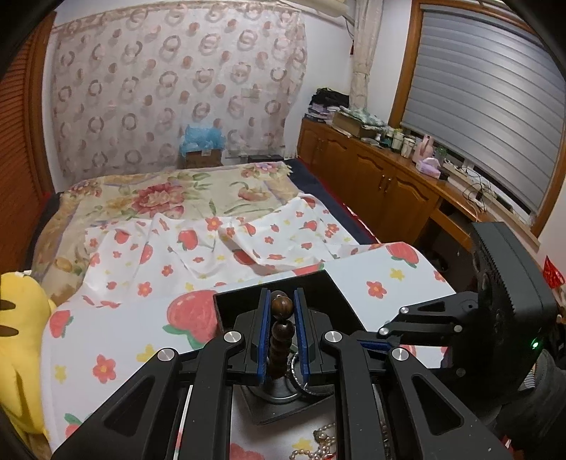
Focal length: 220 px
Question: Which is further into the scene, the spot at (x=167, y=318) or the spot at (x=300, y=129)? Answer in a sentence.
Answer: Given the spot at (x=167, y=318) and the spot at (x=300, y=129), the farther one from the lens is the spot at (x=300, y=129).

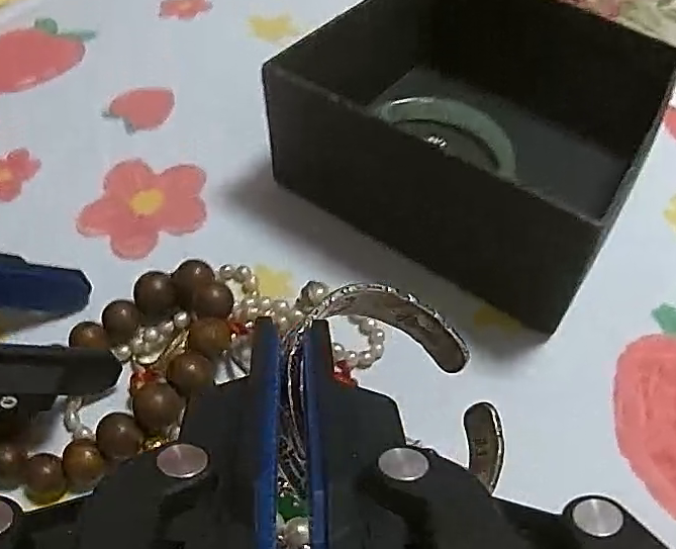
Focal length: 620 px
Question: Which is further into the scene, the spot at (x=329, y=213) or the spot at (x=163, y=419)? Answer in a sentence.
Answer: Given the spot at (x=329, y=213) and the spot at (x=163, y=419), the farther one from the lens is the spot at (x=329, y=213).

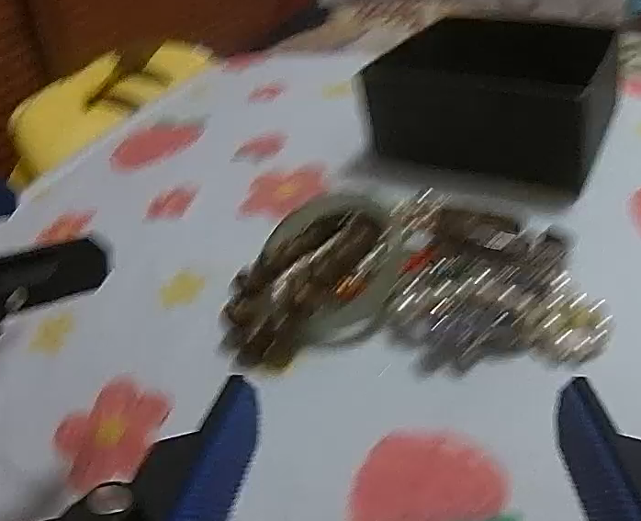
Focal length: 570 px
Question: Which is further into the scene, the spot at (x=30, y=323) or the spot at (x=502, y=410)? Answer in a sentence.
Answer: Given the spot at (x=30, y=323) and the spot at (x=502, y=410), the farther one from the lens is the spot at (x=30, y=323).

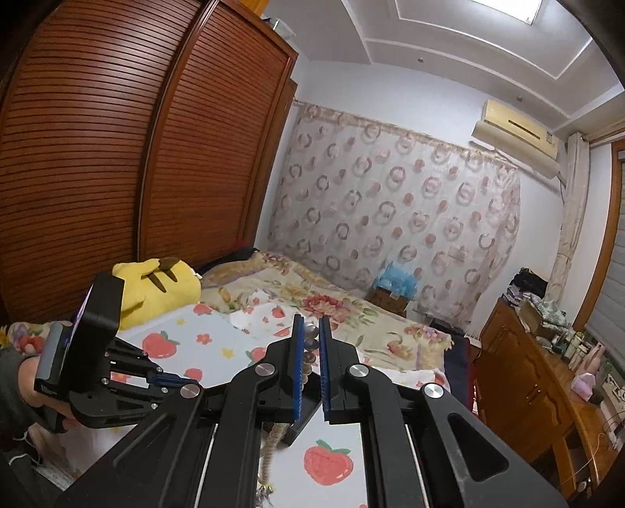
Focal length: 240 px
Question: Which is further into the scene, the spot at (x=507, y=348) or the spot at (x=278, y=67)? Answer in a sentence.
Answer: Given the spot at (x=507, y=348) and the spot at (x=278, y=67), the farther one from the lens is the spot at (x=507, y=348).

